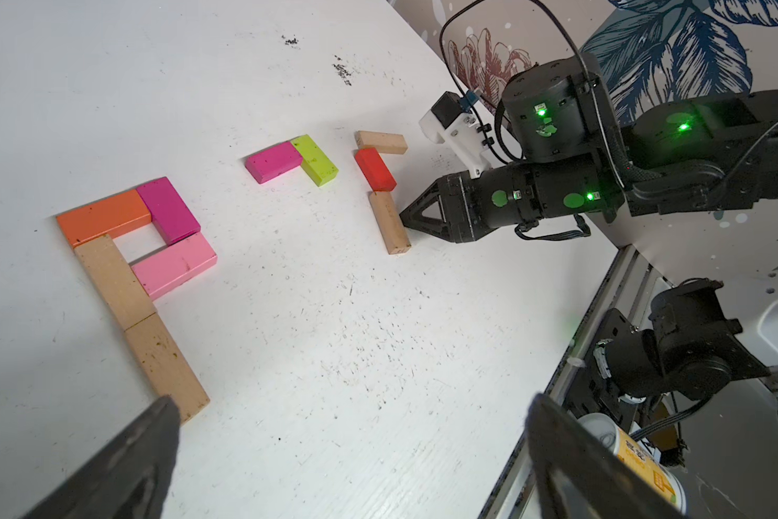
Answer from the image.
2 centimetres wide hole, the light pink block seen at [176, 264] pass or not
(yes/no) No.
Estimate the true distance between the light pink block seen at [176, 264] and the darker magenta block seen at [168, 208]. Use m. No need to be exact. 0.05 metres.
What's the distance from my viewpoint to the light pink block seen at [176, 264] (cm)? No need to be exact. 29 centimetres.
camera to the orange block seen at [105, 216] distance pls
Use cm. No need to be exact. 29 centimetres.
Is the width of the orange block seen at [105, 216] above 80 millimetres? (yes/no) No.
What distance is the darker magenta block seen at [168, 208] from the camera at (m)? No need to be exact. 0.32 metres.
